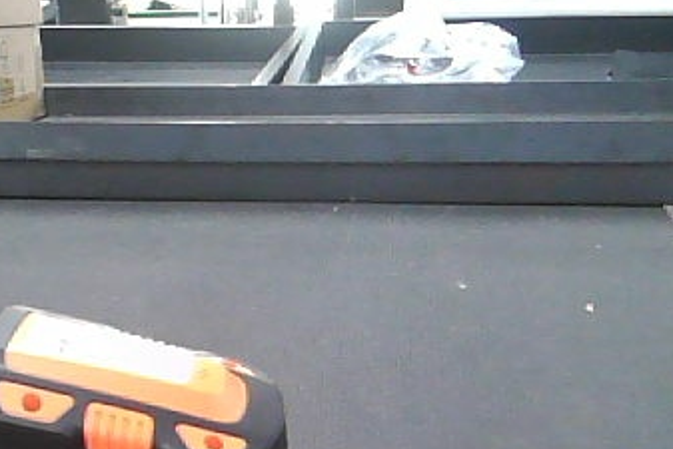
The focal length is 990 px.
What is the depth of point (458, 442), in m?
0.582
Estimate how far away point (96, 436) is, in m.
0.298
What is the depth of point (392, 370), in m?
0.658
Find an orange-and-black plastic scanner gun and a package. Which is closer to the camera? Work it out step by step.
Orange-and-black plastic scanner gun: at (158, 430), depth ≈ 30.1 cm
Package: at (410, 46), depth ≈ 155.9 cm
Depths: 30.1 < 155.9
Answer: orange-and-black plastic scanner gun
